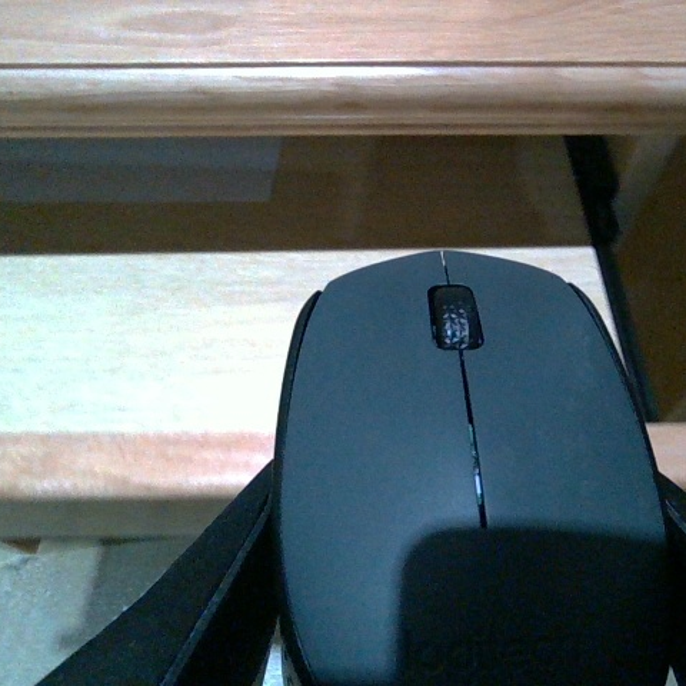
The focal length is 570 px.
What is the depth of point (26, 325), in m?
0.21
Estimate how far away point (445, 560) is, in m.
0.07
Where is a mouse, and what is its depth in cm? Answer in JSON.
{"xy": [466, 510], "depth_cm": 7.6}
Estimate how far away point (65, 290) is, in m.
0.22
